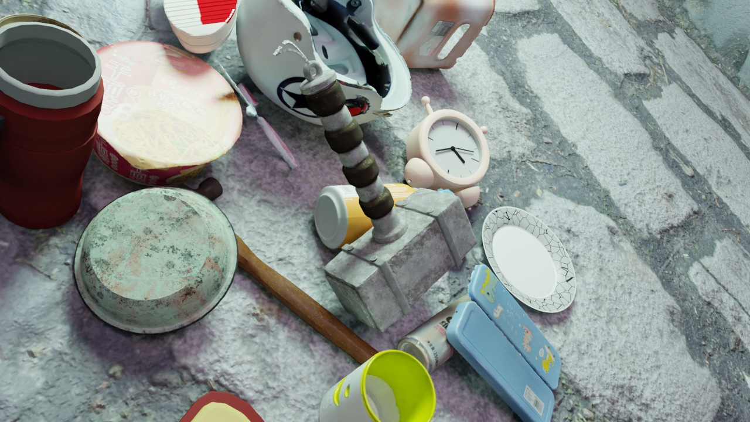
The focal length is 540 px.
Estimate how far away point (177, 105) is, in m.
0.586
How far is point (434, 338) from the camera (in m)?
0.651
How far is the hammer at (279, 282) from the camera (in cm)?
61.3
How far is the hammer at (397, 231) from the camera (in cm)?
59.0
